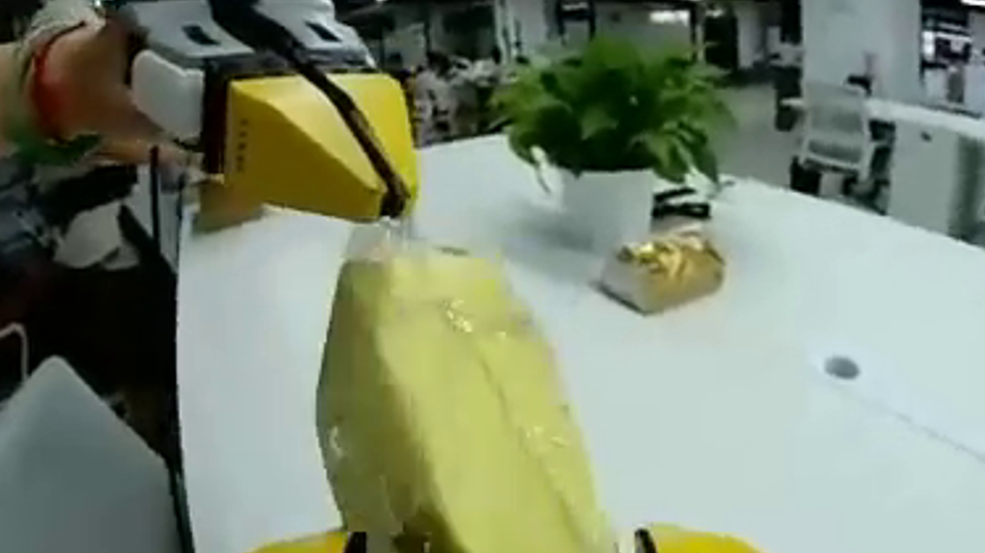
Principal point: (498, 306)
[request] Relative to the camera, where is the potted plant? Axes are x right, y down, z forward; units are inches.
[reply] (6.7, -9.7, 29.5)
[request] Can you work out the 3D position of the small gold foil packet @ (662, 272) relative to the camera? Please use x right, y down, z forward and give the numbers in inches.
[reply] (7.7, -0.9, 25.7)
